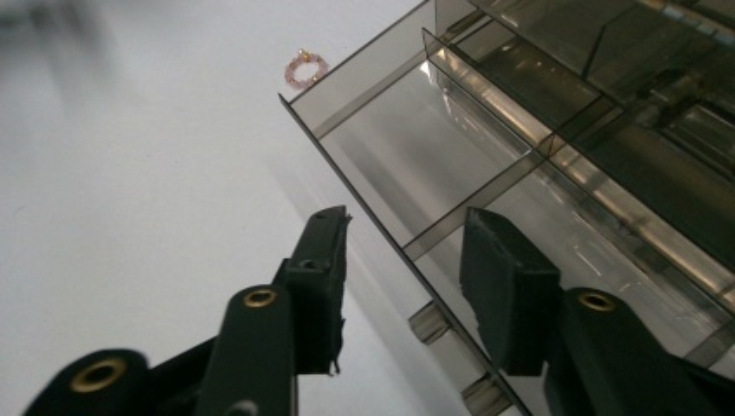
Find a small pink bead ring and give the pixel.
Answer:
[305, 68]

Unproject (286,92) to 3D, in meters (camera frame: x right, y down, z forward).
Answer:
(-0.049, -0.071, 0.232)

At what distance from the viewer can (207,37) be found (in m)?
0.276

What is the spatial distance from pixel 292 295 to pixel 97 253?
195 mm

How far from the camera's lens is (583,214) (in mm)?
160

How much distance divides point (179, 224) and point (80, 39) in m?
0.230

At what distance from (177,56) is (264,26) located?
0.224 ft

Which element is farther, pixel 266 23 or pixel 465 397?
pixel 266 23

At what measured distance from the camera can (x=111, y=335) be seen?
0.186 metres

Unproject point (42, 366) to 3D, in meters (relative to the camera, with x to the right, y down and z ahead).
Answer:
(-0.162, 0.079, 0.187)

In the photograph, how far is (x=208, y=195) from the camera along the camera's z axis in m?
0.211

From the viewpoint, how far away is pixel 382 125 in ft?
0.674

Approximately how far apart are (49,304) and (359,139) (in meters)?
0.190

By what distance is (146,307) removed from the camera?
0.618 feet

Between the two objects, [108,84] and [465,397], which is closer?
[465,397]

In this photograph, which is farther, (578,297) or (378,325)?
(378,325)

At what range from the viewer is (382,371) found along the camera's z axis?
0.497 feet

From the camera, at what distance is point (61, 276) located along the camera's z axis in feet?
0.685
